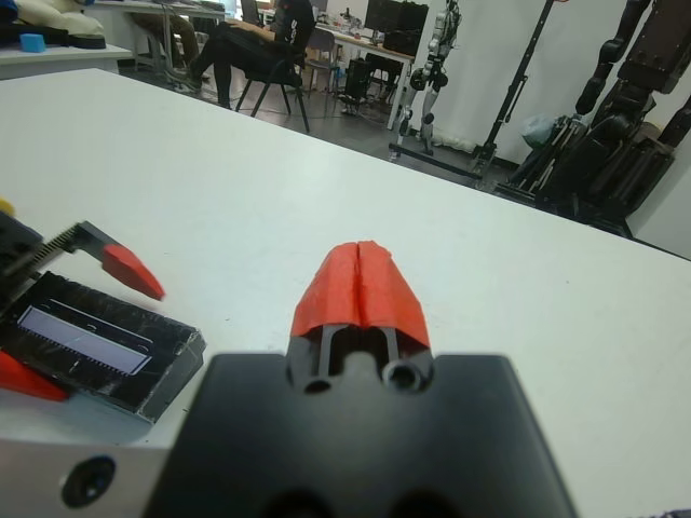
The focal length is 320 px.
So how far away from us is the spot at pixel [145, 149] in this picture?
Options: 31 inches | 18 inches

18 inches

So how far away from us is the spot at pixel [424, 212] in this picture?
Options: 32 inches | 19 inches | 55 inches | 11 inches

19 inches

So how far away from us is the spot at pixel [17, 297] in this picture?
Options: 5 inches | 7 inches

7 inches

So how far away from us is the spot at pixel [96, 334] in this picture?
Options: 4 inches | 14 inches | 25 inches | 7 inches

7 inches

